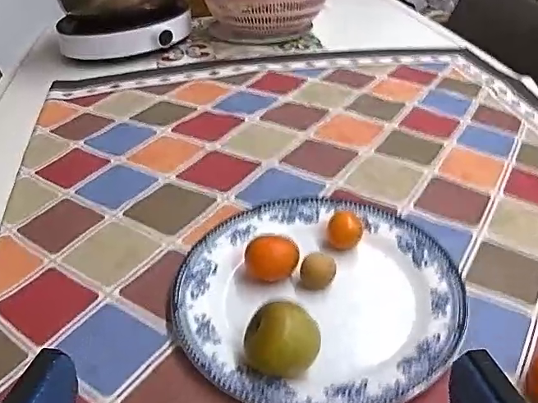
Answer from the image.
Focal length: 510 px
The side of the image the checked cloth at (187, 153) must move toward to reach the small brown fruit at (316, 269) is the right.
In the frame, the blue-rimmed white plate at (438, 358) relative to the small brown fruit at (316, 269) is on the right.
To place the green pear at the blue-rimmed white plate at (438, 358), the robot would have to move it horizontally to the right in the image.
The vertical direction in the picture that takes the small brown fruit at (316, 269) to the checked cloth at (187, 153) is up.
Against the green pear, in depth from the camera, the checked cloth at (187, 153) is farther.
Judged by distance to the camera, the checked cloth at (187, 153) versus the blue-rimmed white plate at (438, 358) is farther.
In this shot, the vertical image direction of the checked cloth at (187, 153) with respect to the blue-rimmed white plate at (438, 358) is up.
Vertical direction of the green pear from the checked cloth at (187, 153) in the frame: down
